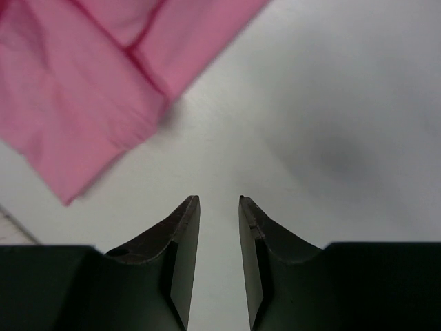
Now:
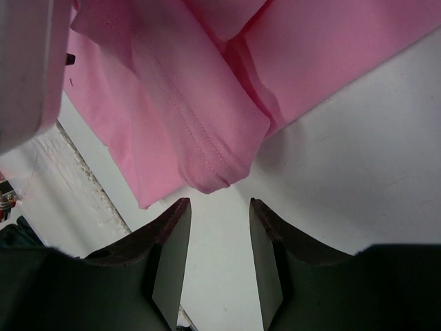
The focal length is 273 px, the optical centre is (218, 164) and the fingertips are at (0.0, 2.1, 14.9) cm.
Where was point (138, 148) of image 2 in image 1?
[57, 144]
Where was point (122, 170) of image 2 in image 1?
[40, 172]
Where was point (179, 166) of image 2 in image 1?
[106, 134]
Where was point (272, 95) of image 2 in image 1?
[163, 80]
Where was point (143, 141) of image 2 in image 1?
[61, 136]
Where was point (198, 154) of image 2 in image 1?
[119, 121]
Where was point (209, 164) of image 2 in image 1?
[128, 126]
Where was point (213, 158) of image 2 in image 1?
[130, 122]
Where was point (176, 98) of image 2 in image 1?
[94, 88]
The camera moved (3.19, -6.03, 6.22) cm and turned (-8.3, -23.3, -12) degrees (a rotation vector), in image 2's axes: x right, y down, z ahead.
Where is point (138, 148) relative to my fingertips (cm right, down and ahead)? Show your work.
Same point in image 1: (57, 144)
Lens distortion: small
With the camera's turn undone = (57, 144) rotated by (8.3, 23.3, 12) degrees = (191, 90)
Parallax in y = 90 − 148 = -58 px
Pixels from centre = 90 − 164 = -74 px
Depth = (focal length × move down − pixels from centre × move ahead) / parallax = (273 × (-6.03) − (-74) × 6.22) / (-58) = (-1646.19 − (-460.28)) / (-58) = -1185.91 / (-58) = 20.4 cm
Right of the camera = (x − centre x) × depth / focal length = (138 − 218) × 20.4 / 273 = -6.0 cm
Down from the camera = (y − centre y) × depth / focal length = (148 − 164) × 20.4 / 273 = -1.2 cm
From the fingertips = (right, down, depth) − fingertips = (-6.0, -1.2, 20.4) − (0.0, 2.1, 14.9) = (-6.0, -3.3, 5.5) cm
Between the fingers? no
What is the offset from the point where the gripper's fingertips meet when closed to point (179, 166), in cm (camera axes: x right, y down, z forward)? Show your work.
Same point in image 1: (106, 134)
Lens distortion: small
With the camera's turn undone = (106, 134) rotated by (8.3, 23.3, 12) degrees = (233, 86)
Parallax in y = 86 − 166 = -80 px
Pixels from centre = 86 − 164 = -78 px
Depth = (focal length × move down − pixels from centre × move ahead) / parallax = (273 × (-6.03) − (-78) × 6.22) / (-80) = (-1646.19 − (-485.16)) / (-80) = -1161.03 / (-80) = 14.5 cm
Right of the camera = (x − centre x) × depth / focal length = (179 − 218) × 14.5 / 273 = -2.1 cm
Down from the camera = (y − centre y) × depth / focal length = (166 − 164) × 14.5 / 273 = 0.1 cm
From the fingertips = (right, down, depth) − fingertips = (-2.1, 0.1, 14.5) − (0.0, 2.1, 14.9) = (-2.1, -2.0, -0.4) cm
Between the fingers? maybe
